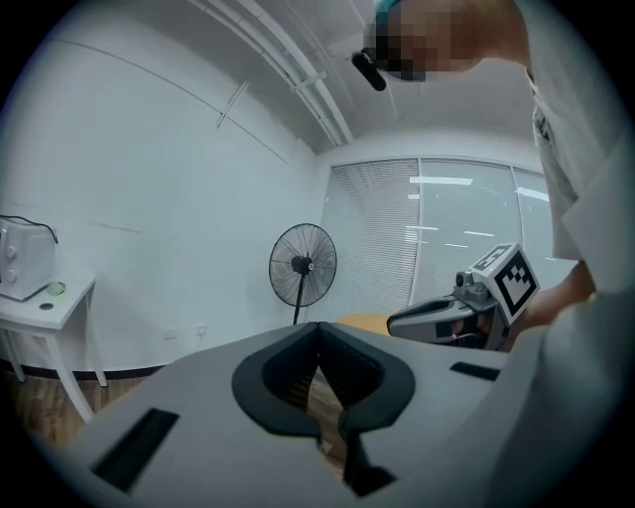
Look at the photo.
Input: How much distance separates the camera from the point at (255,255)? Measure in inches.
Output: ~58 in
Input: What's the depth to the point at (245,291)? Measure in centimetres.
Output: ~140 cm
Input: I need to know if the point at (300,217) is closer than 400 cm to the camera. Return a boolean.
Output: True
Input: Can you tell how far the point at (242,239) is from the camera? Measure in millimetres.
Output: ~1323 mm
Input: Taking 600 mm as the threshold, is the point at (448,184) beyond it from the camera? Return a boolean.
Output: True
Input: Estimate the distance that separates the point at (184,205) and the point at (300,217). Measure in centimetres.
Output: ~136 cm
